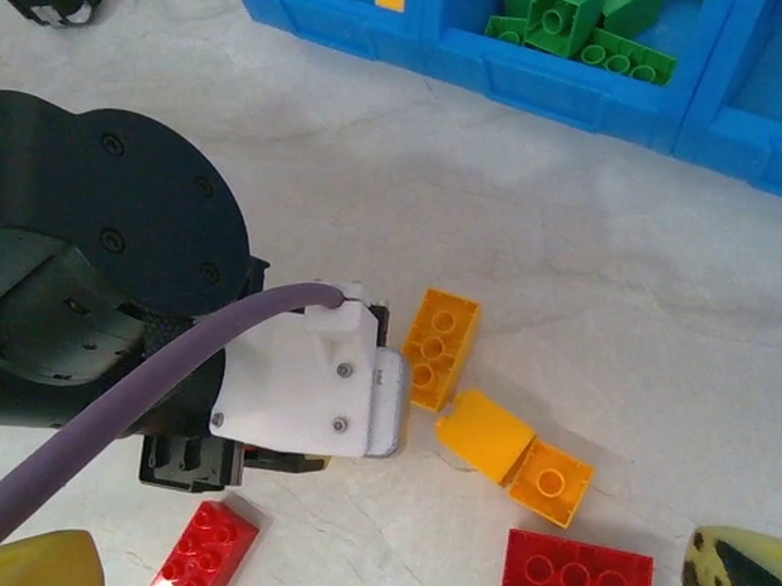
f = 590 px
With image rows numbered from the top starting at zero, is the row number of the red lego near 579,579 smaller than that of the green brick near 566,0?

no

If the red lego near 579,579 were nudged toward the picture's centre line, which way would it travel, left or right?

left

